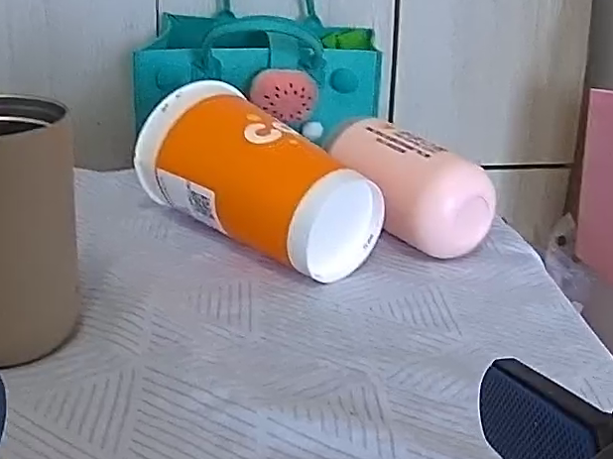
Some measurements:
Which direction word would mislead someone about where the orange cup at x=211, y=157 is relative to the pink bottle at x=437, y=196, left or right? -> right
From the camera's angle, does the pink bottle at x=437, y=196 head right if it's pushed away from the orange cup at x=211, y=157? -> yes
